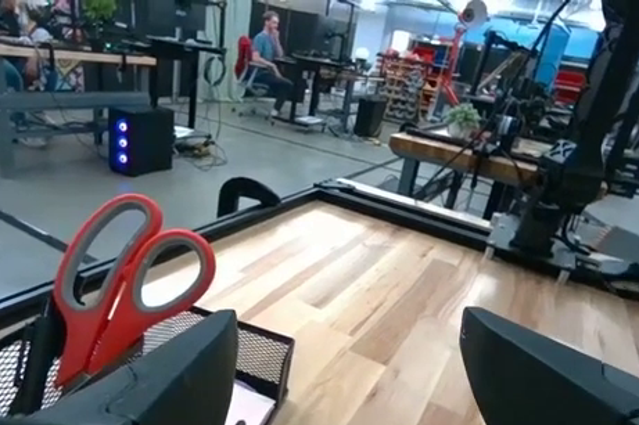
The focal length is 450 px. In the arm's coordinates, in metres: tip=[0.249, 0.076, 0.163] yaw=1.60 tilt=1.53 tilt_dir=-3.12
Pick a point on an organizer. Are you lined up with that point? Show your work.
Organizer: at (266, 363)
Where the gripper would land if it went straight down: below the image
Offset right in the image: about -0.025 m
Offset up in the image: about 0.187 m
Image right, in the arm's axes = (cos(yaw), sin(yaw)) = (cos(1.60), sin(1.60)) = (-0.029, 1.000)
Image up, in the arm's axes = (-sin(yaw), cos(yaw)) = (-1.000, -0.029)
Move = offset right * image right + offset up * image up = -0.025 * (-0.029, 1.000) + 0.187 * (-1.000, -0.029) = (-0.186, -0.030) m
New position = tip + move = (0.249, 0.076) + (-0.186, -0.030) = (0.063, 0.046) m
Length of the move = sqrt((-0.186)^2 + (-0.030)^2) = 0.188 m
Lined up (within 0.02 m)? 0.188 >= 0.02, so no
